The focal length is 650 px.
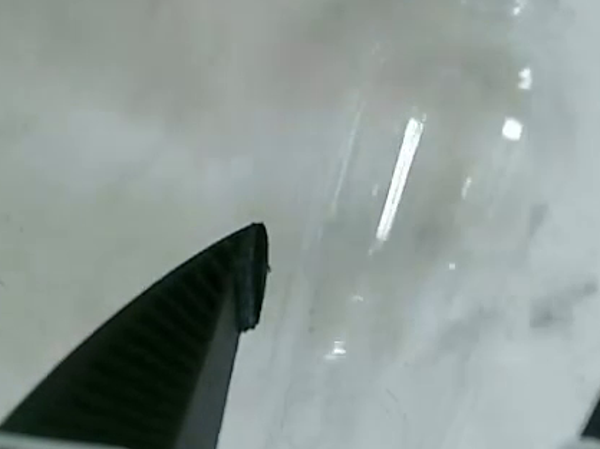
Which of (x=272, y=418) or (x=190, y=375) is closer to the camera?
(x=190, y=375)

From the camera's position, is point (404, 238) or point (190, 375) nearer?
point (190, 375)

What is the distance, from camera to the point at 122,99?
0.470 feet

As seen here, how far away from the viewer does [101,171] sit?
15.1 cm

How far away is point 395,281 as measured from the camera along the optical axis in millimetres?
162

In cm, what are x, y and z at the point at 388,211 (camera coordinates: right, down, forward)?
(2.1, -0.3, 15.3)

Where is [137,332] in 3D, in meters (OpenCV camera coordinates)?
(-0.026, 0.017, 0.104)

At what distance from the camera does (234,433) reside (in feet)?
0.610

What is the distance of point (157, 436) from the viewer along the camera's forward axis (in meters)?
0.085

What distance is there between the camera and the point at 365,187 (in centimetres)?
15.1

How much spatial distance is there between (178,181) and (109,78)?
28mm

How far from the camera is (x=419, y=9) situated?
133 millimetres

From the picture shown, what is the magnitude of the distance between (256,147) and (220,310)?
49 millimetres

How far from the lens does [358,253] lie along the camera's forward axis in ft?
0.521

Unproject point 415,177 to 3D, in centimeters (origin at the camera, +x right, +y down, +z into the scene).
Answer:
(2.7, -1.1, 14.9)

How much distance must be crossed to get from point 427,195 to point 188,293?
6.4cm

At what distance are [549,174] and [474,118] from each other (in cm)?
2.3

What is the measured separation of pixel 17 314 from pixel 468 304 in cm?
11.5

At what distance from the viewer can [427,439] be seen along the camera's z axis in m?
0.185

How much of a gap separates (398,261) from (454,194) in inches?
0.86

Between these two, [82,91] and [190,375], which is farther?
[82,91]
